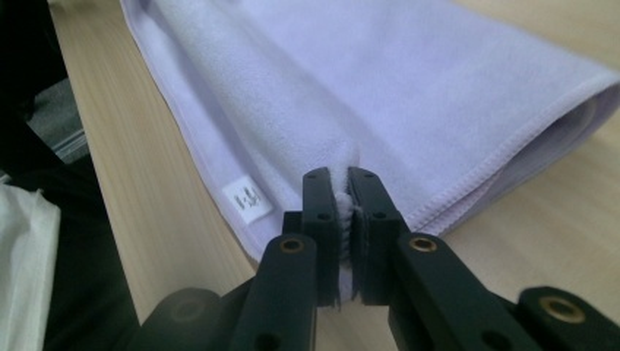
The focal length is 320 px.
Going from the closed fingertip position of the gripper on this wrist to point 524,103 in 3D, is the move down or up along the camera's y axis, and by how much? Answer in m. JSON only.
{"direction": "up", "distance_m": 0.037}

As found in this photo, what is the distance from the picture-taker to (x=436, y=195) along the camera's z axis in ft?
0.397

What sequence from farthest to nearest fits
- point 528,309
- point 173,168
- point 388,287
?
1. point 173,168
2. point 388,287
3. point 528,309

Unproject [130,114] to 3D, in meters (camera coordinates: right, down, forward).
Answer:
(-0.153, -0.052, 0.271)

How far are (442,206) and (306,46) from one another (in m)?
0.156

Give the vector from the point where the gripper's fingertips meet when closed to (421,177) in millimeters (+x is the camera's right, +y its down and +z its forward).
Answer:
(39, -5, 22)

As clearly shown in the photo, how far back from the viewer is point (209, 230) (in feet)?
0.651

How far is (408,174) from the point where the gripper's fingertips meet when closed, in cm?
4.5

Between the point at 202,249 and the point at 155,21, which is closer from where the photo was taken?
the point at 202,249

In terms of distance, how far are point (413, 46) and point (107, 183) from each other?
0.769ft

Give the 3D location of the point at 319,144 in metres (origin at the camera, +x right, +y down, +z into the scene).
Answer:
(0.004, -0.013, 0.129)

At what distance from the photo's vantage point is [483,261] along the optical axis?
15.6 centimetres

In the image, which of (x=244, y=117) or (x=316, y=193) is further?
(x=244, y=117)

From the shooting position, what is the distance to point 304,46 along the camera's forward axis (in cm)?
22.3

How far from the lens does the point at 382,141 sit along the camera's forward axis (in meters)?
0.165

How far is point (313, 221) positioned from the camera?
0.076 metres

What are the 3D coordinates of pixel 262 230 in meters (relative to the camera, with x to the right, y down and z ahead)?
(-0.025, 0.029, 0.167)

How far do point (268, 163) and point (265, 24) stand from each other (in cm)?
14.7

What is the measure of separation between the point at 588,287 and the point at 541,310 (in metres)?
0.129

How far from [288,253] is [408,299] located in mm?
27

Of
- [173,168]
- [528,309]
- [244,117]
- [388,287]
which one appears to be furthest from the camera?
[173,168]

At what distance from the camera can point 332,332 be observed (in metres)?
0.155

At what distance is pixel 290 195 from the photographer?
13.8 cm

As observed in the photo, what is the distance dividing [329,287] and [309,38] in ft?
0.633

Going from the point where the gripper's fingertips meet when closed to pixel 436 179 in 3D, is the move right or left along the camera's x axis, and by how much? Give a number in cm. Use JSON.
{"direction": "right", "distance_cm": 4.3}

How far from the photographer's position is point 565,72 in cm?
13.2

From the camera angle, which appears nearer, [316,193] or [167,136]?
[316,193]
